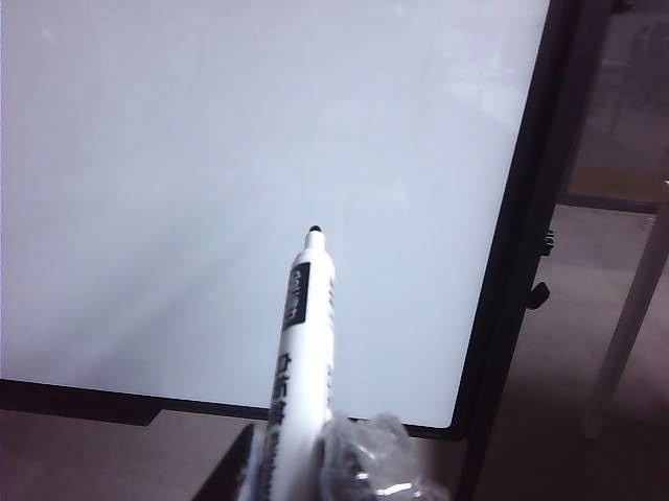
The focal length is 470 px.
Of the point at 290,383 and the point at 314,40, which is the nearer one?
the point at 290,383

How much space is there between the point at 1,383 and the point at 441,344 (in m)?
0.48

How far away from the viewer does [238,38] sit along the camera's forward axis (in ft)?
1.19

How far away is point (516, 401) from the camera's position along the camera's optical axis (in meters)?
1.44

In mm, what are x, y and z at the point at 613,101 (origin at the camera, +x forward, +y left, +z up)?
(2720, -1552, 840)

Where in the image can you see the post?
(512, 262)

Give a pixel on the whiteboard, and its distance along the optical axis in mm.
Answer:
(158,157), 405 mm

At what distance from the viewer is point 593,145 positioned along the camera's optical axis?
9.297 feet

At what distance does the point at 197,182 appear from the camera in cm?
41.2

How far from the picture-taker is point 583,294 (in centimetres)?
203.6

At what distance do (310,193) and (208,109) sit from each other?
4.22 inches

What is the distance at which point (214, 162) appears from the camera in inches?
15.90

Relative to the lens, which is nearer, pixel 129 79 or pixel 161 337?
pixel 129 79

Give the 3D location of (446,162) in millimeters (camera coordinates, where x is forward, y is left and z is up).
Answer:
(391, -88, 71)

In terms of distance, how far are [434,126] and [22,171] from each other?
35.7 centimetres

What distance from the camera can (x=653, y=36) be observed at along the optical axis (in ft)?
8.39

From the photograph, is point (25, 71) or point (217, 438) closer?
point (25, 71)

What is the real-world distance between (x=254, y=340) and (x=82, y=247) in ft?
0.60

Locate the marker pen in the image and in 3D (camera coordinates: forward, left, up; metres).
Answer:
(305, 346), at (0.116, 0.008, -0.024)

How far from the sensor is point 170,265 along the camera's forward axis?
448mm
